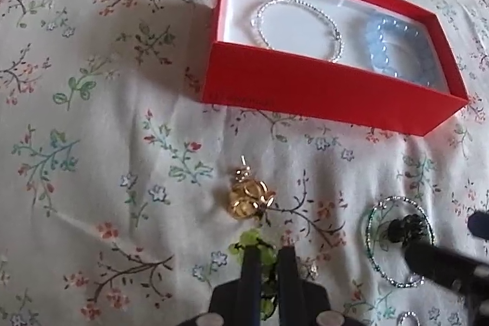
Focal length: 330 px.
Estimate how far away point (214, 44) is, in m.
0.158
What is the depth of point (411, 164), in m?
0.232
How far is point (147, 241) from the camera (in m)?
0.161
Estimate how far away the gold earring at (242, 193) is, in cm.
19.0
